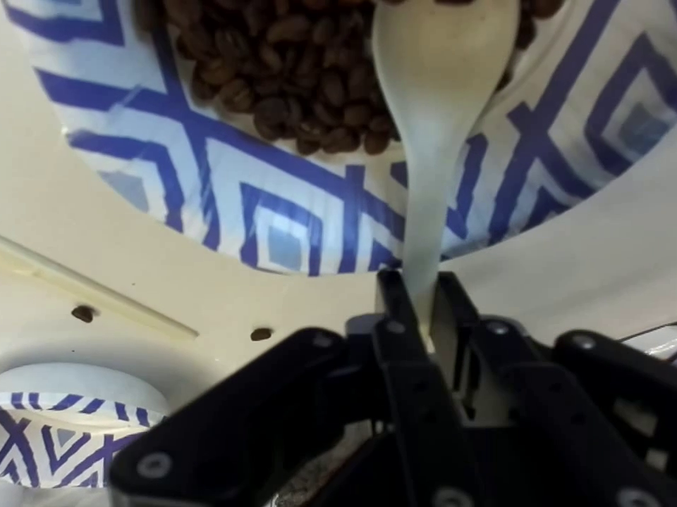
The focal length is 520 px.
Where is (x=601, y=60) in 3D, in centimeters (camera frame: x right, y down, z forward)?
(6.7, -4.9, 13.5)

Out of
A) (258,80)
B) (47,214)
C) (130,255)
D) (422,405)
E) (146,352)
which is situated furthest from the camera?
(146,352)

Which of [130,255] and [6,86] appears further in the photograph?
[130,255]

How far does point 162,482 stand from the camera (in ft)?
0.259

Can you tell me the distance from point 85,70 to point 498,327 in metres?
0.114

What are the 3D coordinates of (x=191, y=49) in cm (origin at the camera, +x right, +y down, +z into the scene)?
(-3.8, -5.2, 13.1)

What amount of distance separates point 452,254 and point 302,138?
0.060 meters

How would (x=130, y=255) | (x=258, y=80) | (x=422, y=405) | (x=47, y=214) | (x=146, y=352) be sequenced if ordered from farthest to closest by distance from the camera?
1. (x=146, y=352)
2. (x=130, y=255)
3. (x=47, y=214)
4. (x=258, y=80)
5. (x=422, y=405)

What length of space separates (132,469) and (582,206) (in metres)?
0.185

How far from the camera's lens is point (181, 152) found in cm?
14.0

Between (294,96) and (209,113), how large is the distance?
0.079 ft

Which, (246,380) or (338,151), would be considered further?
(338,151)

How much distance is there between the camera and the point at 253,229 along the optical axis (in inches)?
6.13

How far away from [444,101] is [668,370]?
0.081 m

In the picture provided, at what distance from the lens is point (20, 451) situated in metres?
0.327

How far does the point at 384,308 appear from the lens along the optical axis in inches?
5.78

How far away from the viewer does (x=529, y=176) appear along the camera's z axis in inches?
6.03

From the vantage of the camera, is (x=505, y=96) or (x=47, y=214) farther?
(x=47, y=214)

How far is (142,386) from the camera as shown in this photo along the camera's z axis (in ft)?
0.946

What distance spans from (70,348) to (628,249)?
0.277 meters

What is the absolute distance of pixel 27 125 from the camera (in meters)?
0.160

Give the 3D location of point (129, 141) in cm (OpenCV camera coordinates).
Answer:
(-5.3, -2.8, 12.9)

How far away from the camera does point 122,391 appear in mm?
266
